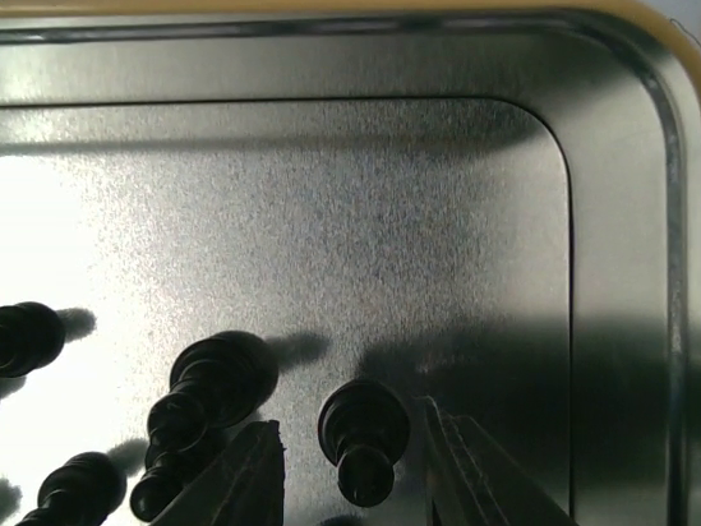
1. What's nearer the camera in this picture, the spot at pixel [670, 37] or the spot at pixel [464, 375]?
the spot at pixel [670, 37]
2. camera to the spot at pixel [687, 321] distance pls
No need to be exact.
8 centimeters
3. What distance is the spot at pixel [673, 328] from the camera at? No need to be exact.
8 centimeters
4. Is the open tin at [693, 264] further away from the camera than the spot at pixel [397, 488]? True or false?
false
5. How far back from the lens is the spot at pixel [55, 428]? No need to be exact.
12 centimeters
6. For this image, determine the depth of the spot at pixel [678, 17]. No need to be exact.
12 centimeters
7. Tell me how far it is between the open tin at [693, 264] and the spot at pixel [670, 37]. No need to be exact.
3 centimeters
